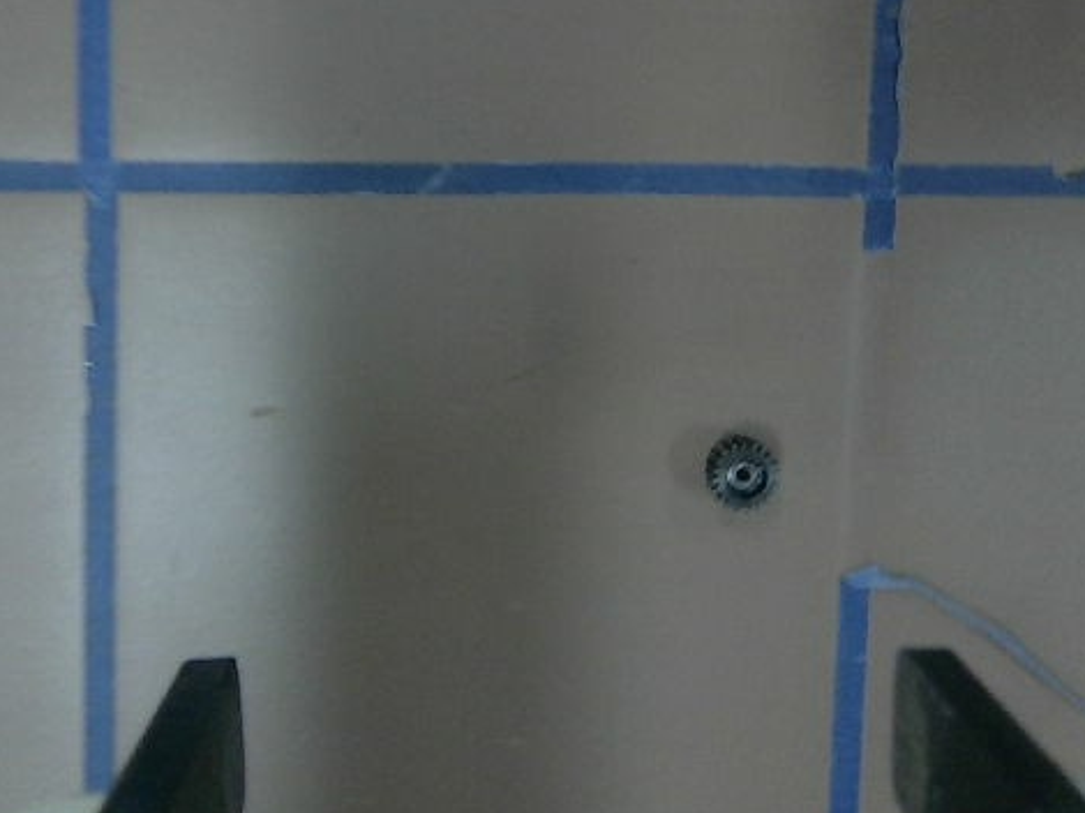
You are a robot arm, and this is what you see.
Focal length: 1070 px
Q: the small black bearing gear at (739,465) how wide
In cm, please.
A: 2.3 centimetres
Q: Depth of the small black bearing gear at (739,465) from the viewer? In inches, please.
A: 14.0 inches
